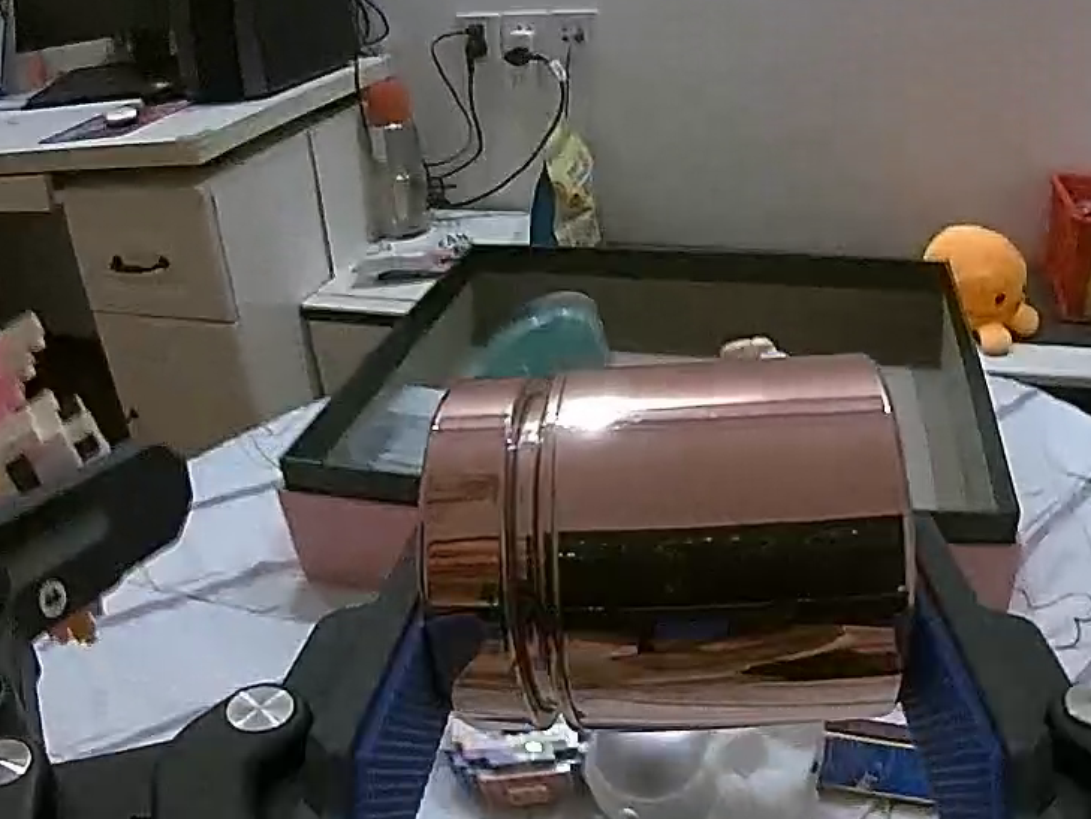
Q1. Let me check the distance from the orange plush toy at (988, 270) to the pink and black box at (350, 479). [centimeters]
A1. approximately 98.6 cm

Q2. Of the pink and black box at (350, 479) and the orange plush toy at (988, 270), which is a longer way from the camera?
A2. the orange plush toy

